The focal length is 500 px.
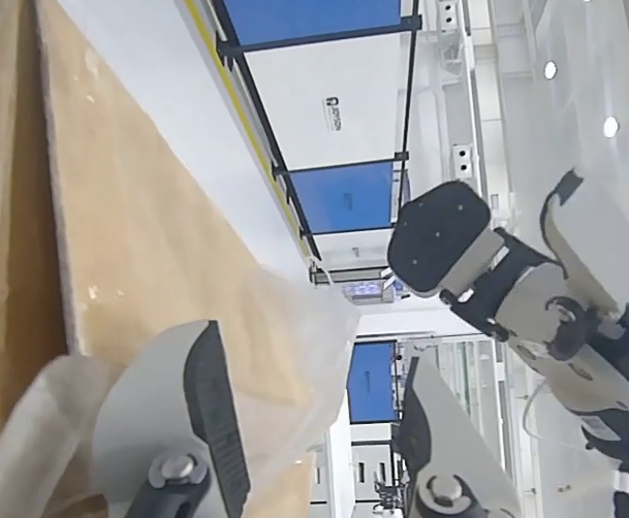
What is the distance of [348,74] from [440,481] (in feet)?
11.398

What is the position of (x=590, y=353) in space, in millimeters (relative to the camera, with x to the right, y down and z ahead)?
(116, 39, 203)

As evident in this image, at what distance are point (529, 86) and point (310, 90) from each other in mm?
6251

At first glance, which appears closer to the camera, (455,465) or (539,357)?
(455,465)

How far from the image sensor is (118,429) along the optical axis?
0.089 metres

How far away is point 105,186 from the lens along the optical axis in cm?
13.3

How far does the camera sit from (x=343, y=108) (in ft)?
11.976

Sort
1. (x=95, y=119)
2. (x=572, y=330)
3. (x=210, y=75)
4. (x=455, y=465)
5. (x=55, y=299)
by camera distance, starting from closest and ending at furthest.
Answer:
(x=455, y=465)
(x=55, y=299)
(x=95, y=119)
(x=572, y=330)
(x=210, y=75)

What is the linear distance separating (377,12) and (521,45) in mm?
6623

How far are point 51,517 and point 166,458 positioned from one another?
0.098ft

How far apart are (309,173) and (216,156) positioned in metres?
1.524

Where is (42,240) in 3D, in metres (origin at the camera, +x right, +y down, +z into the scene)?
(-0.061, -0.004, 0.112)

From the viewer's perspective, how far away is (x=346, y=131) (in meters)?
3.881

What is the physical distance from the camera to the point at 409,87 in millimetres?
3455

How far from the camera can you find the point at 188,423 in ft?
0.296

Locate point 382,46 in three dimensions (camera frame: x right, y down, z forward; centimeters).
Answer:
(39.1, -120.4, 314.4)

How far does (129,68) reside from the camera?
197.7cm

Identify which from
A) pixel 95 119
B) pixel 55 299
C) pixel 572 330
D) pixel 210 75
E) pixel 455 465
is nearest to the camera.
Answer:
pixel 455 465

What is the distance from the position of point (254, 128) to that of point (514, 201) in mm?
5466

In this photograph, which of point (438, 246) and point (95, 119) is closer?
point (95, 119)

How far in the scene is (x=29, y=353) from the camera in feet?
0.326

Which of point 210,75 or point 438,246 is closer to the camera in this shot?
point 438,246

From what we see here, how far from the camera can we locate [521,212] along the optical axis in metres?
7.935
